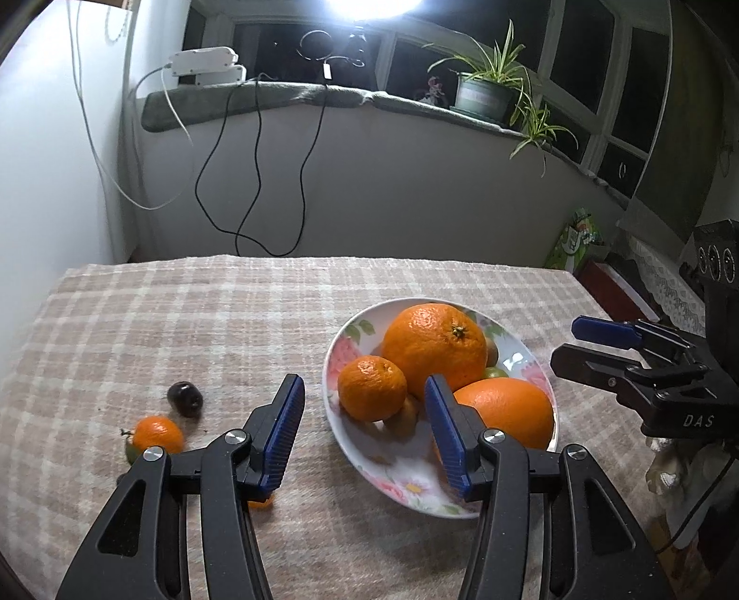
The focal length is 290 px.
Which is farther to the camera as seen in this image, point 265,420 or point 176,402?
point 176,402

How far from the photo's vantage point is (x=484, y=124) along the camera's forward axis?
1.715 ft

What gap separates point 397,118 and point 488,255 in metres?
0.470

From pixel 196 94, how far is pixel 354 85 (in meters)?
0.331

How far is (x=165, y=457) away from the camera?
0.193ft

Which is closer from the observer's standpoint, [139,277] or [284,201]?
[139,277]

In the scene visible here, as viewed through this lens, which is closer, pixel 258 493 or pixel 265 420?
pixel 258 493

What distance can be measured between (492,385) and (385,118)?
514 mm

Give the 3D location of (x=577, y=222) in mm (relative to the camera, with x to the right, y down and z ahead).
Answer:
(671, -255, 745)

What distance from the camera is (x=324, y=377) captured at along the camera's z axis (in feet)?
0.561

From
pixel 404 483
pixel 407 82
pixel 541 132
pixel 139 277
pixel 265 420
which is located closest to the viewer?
pixel 265 420

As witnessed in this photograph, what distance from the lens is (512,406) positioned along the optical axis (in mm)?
133

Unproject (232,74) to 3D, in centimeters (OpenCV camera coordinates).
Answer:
(-25.0, -42.0, 37.3)

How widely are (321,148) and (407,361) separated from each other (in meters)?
0.457

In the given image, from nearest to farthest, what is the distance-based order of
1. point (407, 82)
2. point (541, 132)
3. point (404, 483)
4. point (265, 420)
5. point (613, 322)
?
point (265, 420) → point (404, 483) → point (613, 322) → point (541, 132) → point (407, 82)

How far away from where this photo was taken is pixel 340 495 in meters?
0.144

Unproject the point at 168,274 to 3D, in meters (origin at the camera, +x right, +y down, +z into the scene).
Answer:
(-0.213, -0.028, 0.255)

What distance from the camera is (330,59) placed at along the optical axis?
45.3 centimetres

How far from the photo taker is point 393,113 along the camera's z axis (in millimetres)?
475

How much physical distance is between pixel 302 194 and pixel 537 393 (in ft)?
1.725

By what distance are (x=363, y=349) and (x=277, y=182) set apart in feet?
1.385

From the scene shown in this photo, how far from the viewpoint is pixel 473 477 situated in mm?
64

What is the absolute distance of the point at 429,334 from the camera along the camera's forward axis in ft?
0.583
